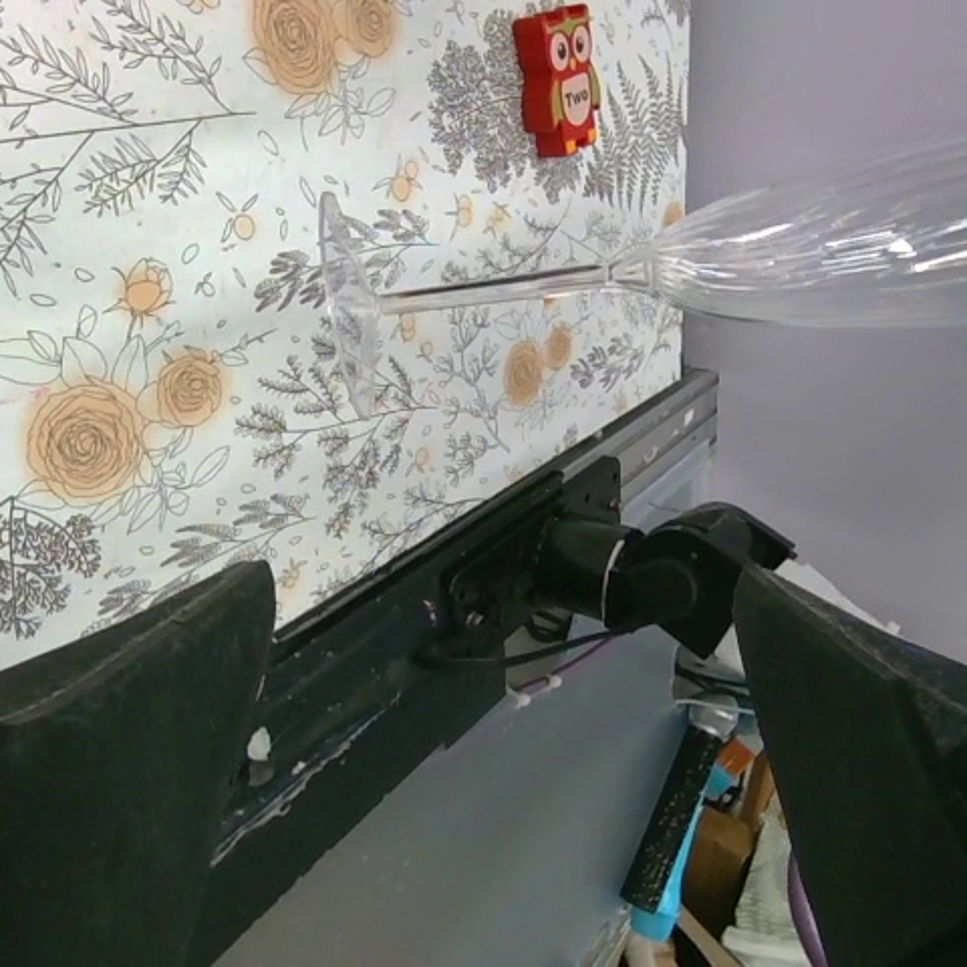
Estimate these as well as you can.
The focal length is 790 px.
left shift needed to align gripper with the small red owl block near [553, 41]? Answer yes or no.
No
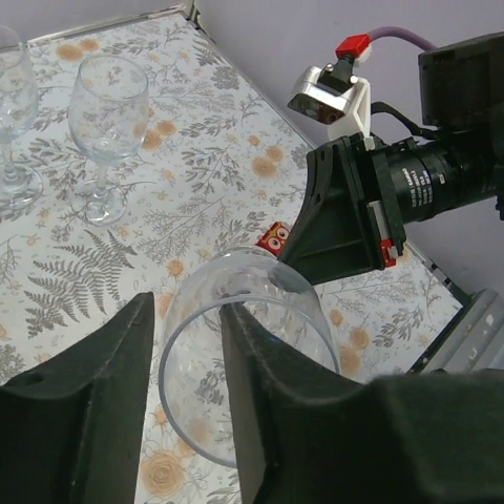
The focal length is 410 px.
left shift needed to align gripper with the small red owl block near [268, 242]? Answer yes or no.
No
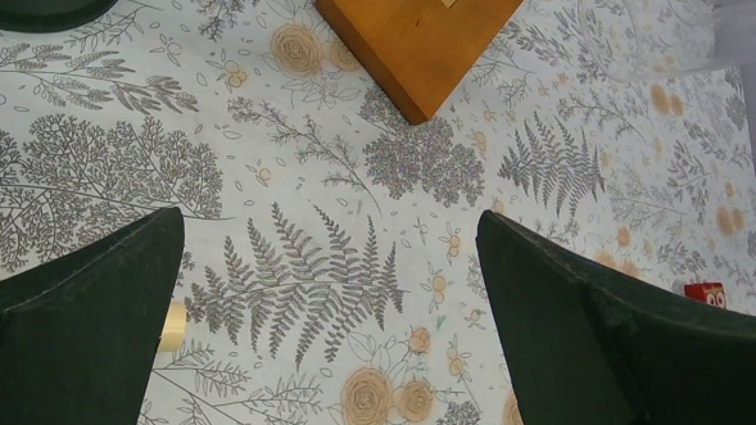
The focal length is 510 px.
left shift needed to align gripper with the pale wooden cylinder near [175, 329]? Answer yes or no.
Yes
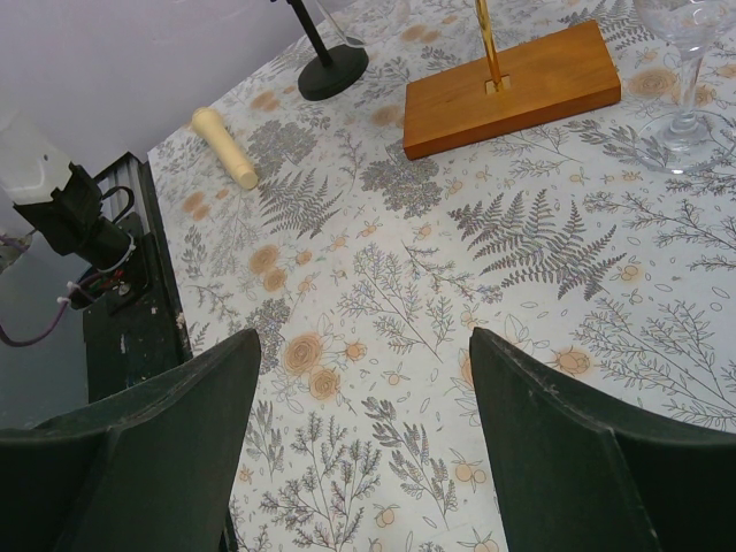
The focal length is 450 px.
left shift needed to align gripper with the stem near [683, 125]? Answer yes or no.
No
